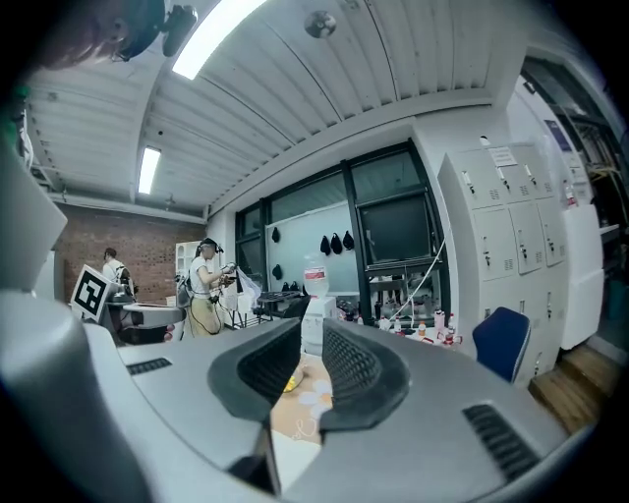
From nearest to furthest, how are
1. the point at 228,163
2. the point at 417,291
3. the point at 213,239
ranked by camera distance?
the point at 417,291
the point at 228,163
the point at 213,239

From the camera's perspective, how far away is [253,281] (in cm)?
286.8

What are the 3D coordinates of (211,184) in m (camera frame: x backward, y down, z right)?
(-2.485, -1.261, -1.972)

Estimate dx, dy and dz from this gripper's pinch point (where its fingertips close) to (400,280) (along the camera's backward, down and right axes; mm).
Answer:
(-1434, 321, 1026)

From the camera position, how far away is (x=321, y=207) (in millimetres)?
2144

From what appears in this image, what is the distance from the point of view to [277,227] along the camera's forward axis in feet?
8.482

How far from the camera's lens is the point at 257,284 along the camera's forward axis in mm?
2784

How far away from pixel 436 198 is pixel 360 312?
1.566 m

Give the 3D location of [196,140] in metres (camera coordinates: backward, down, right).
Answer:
(-1.443, -1.451, -1.565)

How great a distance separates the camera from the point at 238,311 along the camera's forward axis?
152.1 centimetres

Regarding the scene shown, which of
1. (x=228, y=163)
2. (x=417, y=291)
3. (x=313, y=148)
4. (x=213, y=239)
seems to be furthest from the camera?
(x=213, y=239)

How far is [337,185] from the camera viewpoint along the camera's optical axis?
81.73 inches

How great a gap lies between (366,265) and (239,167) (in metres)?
2.508

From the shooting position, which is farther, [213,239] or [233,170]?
[213,239]

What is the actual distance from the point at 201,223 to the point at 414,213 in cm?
440.6

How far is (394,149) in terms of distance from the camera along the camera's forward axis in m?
1.590

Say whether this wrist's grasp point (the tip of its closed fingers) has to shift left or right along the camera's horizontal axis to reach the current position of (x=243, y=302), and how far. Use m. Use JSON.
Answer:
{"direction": "left", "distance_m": 0.711}

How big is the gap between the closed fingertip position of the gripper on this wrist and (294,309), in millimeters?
829

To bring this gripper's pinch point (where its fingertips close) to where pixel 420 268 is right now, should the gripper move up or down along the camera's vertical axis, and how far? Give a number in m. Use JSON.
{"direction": "down", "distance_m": 0.168}

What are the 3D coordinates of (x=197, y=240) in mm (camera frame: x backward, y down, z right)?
(-3314, -203, -2983)

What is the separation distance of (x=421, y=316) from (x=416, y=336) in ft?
1.763

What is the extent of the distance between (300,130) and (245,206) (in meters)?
2.052

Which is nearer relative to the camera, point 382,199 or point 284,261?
point 382,199

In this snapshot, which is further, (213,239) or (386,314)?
(213,239)

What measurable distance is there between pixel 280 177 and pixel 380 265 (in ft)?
6.355

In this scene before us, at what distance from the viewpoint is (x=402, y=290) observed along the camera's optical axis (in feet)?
5.052

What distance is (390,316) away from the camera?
164.3 cm
